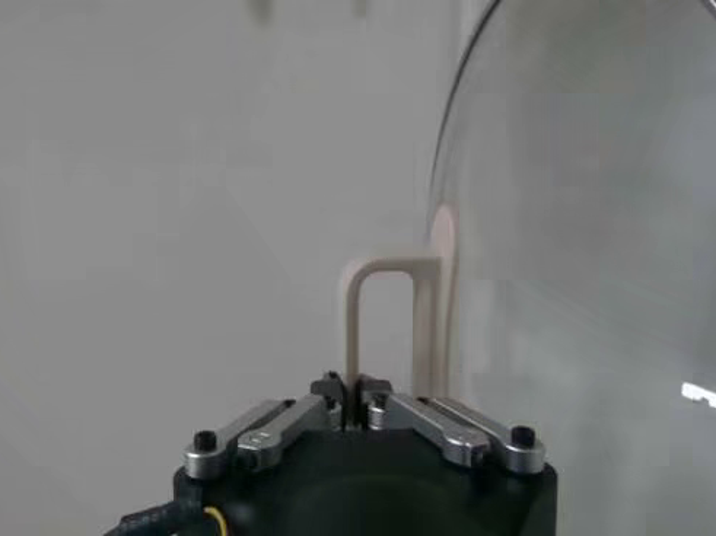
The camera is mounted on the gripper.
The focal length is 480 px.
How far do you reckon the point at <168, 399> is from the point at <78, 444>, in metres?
0.120 m
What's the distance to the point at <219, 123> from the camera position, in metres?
0.486 m
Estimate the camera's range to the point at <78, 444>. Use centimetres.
51.3 cm
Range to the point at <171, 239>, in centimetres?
49.5 cm
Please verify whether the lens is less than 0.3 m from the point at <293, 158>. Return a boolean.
False
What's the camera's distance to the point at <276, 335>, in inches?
19.9 in
